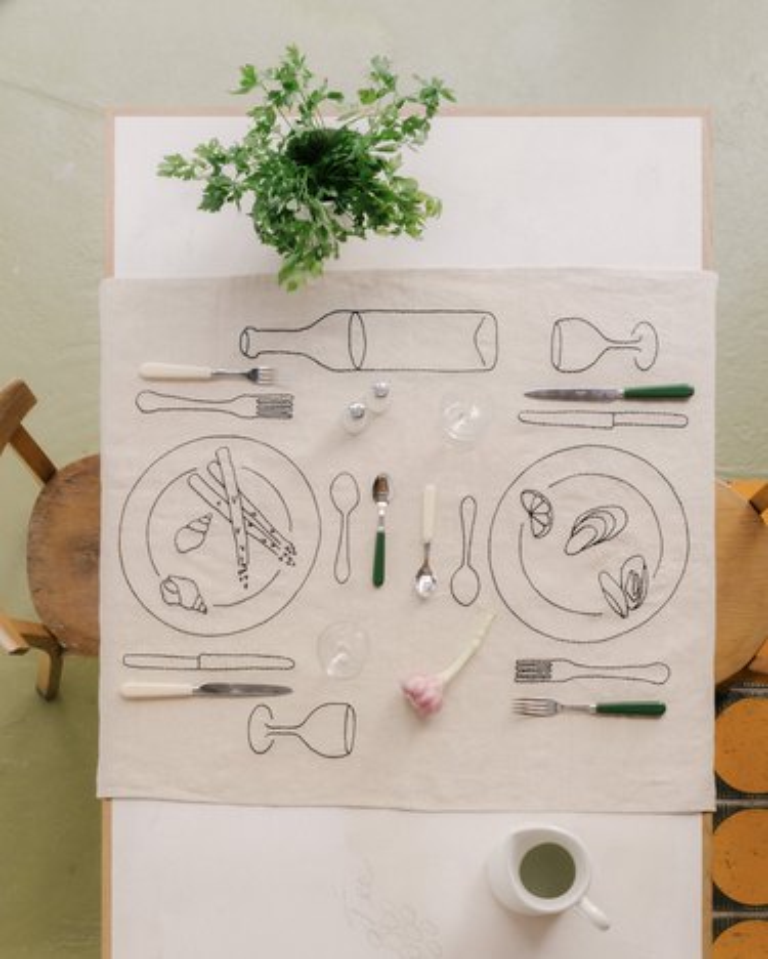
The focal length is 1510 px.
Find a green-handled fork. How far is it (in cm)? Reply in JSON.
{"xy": [588, 707], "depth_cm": 197.0}
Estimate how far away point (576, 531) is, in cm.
200.5
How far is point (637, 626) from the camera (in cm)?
199.3
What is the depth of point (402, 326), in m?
2.009
